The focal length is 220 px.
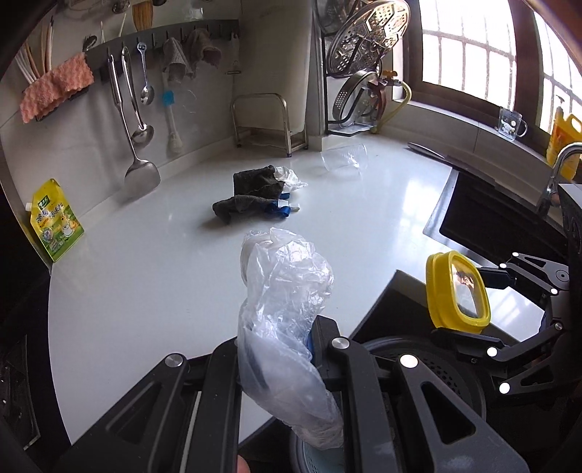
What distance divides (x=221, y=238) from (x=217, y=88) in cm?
48.3

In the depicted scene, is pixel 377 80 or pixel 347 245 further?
pixel 377 80

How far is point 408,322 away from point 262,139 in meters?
0.586

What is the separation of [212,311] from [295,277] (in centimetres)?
17.7

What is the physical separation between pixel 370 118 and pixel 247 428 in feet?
2.708

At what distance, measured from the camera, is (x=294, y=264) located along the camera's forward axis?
9.5cm

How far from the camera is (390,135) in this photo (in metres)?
0.673

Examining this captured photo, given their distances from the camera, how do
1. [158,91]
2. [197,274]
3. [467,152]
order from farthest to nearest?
[467,152] > [158,91] > [197,274]

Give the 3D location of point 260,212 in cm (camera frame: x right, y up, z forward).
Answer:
(-5.1, 5.0, 36.4)

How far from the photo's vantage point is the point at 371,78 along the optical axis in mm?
424

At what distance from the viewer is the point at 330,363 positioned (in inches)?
2.81

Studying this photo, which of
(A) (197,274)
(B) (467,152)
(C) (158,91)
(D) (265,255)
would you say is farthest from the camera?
(B) (467,152)

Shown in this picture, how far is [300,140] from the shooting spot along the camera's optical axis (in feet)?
1.834

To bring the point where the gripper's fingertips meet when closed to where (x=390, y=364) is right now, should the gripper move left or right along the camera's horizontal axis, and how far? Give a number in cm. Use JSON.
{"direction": "right", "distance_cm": 3.8}

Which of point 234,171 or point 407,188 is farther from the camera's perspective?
point 234,171

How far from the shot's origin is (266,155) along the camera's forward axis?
56.5 cm

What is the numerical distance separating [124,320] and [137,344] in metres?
0.048

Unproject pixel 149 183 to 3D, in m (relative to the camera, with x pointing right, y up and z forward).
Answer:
(-0.352, 0.148, 0.459)

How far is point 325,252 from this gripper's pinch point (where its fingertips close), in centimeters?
16.4

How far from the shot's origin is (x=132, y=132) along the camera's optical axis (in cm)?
36.9

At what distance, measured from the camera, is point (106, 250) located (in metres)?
0.326

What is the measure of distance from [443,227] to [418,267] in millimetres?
121

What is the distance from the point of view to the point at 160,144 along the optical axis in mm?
478

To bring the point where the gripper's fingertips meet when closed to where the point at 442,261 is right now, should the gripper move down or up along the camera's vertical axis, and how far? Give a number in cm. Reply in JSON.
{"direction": "up", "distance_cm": 2.1}

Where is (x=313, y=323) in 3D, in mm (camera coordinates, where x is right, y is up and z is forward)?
(9, -33, 87)

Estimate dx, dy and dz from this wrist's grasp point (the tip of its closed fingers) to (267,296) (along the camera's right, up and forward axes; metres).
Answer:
(-0.009, 0.015, -0.051)

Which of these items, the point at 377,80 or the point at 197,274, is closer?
the point at 197,274
